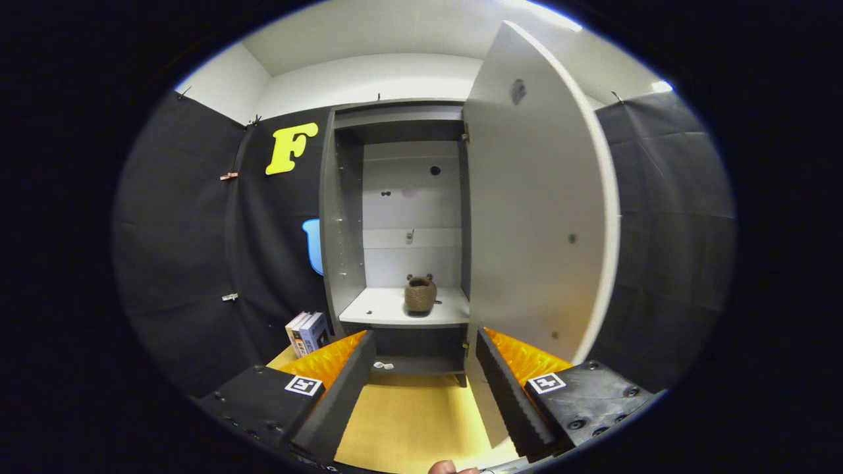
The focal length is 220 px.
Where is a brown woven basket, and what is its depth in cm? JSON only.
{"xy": [420, 293], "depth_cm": 51.3}
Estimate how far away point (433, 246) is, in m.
0.74
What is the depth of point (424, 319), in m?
0.49
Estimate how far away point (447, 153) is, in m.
0.71
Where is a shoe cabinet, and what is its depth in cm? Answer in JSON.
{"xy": [398, 217], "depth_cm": 73.5}
